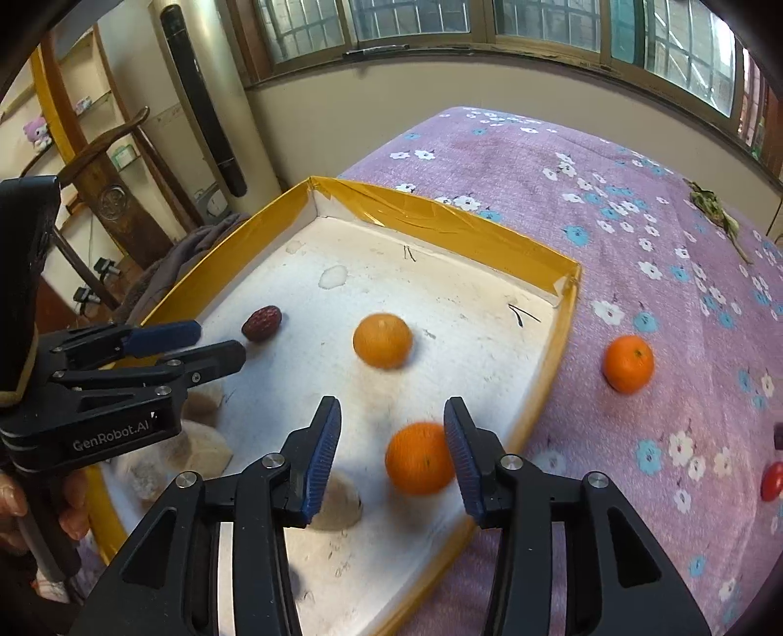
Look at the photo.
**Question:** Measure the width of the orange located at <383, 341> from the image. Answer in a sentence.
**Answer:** Width-wise, the orange located at <383, 341> comes in at 0.033 m.

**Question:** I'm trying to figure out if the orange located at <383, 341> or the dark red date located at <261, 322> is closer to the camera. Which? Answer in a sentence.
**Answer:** Between the dark red date located at <261, 322> and the orange located at <383, 341>, the nearer to the camera turns out to be the orange.

